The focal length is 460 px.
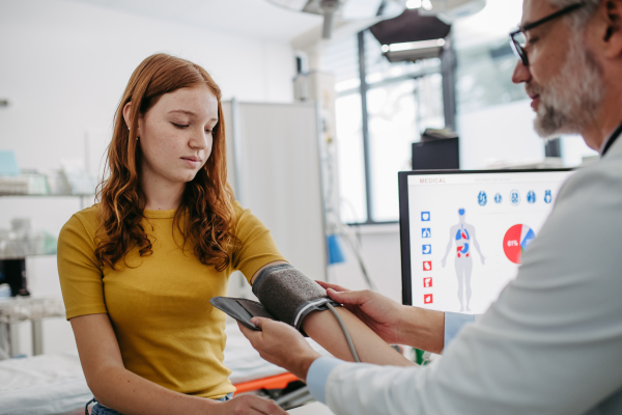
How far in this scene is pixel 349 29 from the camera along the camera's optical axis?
371 centimetres

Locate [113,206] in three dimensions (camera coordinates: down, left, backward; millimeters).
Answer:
(-1, 470, -1097)

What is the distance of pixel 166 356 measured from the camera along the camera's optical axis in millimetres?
1036

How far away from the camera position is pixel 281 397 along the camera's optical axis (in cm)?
180

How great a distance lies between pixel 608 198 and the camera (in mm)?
511

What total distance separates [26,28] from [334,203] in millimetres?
2743

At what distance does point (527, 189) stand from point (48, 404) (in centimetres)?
162

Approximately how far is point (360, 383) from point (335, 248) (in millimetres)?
2901

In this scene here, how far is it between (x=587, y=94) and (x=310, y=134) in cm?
267

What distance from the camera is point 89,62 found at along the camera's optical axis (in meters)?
3.84

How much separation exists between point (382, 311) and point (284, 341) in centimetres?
37

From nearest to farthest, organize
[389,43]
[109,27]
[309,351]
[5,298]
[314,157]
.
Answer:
[309,351]
[389,43]
[5,298]
[314,157]
[109,27]

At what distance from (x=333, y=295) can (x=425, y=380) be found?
0.49 metres

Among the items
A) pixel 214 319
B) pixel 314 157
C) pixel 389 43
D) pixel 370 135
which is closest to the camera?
pixel 214 319

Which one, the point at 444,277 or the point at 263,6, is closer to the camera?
the point at 444,277

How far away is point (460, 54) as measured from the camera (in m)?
4.16

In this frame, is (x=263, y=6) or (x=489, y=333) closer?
(x=489, y=333)

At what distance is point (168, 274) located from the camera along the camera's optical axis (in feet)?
3.47

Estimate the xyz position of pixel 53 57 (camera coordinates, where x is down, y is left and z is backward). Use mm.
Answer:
(-1195, 2054, -3672)

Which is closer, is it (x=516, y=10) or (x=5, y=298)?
(x=5, y=298)

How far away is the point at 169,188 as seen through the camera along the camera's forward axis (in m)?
1.18

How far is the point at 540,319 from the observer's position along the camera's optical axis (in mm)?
516

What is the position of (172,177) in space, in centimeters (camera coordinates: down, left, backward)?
(-7, 34, -114)
